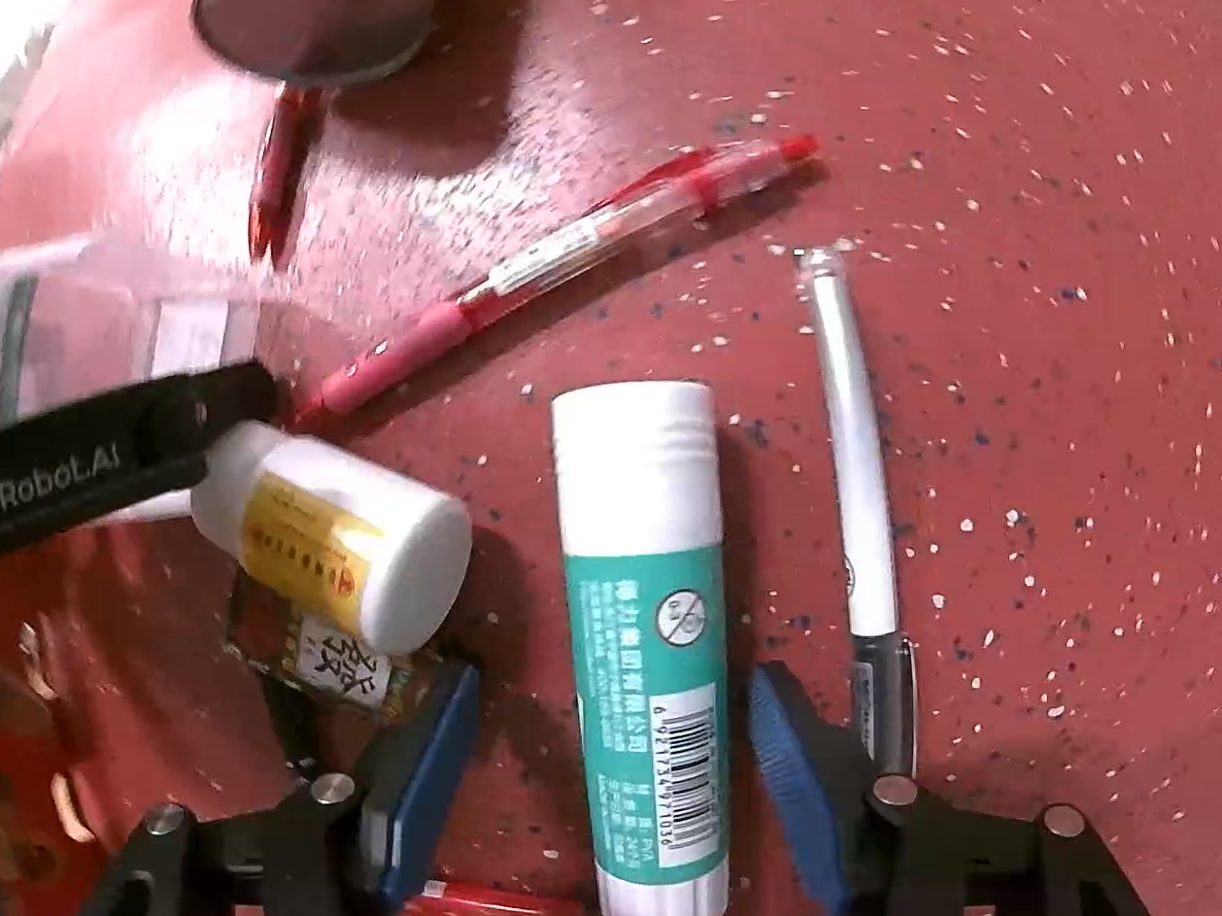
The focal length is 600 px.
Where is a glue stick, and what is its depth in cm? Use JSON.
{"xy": [645, 632], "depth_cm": 10.3}
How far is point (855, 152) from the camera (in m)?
0.12
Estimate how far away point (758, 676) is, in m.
0.12
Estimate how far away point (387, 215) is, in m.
0.14
